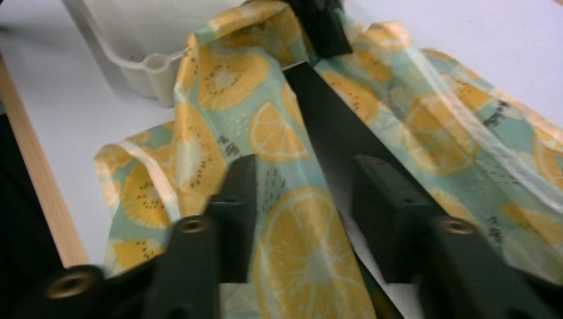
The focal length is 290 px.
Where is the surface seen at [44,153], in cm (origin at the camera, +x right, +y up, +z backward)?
(-15.7, 0.4, -19.0)

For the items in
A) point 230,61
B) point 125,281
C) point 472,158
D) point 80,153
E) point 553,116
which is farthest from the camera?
point 553,116

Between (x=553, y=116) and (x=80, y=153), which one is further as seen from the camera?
(x=553, y=116)

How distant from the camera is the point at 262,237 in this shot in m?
0.10

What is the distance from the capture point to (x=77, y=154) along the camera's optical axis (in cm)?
19.0

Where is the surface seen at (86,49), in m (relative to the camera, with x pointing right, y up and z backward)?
(-0.159, 0.090, -0.235)

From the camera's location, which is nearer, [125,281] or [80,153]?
[125,281]

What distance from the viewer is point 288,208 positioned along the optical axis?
98 millimetres

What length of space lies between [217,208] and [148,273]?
0.02m

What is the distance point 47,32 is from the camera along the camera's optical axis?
9.50 inches

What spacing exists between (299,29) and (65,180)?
173mm

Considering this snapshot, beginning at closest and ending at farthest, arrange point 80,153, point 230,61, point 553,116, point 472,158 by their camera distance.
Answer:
point 472,158
point 230,61
point 80,153
point 553,116

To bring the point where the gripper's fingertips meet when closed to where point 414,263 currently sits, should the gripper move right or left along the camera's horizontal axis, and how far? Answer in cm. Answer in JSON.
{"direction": "right", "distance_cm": 2.6}

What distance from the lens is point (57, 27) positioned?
0.24 metres

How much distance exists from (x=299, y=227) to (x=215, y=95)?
9.7 centimetres

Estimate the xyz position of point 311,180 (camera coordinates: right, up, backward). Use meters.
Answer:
(0.011, -0.007, -0.102)

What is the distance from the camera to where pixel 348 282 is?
0.280ft

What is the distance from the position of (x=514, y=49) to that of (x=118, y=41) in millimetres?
357

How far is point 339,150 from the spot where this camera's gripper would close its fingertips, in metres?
0.03

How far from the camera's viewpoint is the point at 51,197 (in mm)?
187

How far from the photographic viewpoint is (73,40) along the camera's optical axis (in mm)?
239

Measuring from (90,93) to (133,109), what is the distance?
0.04 metres

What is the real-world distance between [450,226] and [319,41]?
0.14 m

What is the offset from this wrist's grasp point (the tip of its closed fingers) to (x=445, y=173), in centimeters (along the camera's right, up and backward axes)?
(7.6, -0.1, -3.5)

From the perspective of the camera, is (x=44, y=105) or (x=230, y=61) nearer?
(x=230, y=61)

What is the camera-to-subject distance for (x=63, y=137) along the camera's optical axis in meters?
0.20

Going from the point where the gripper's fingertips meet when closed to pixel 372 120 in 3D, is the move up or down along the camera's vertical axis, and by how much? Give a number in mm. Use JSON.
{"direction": "up", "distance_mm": 29}
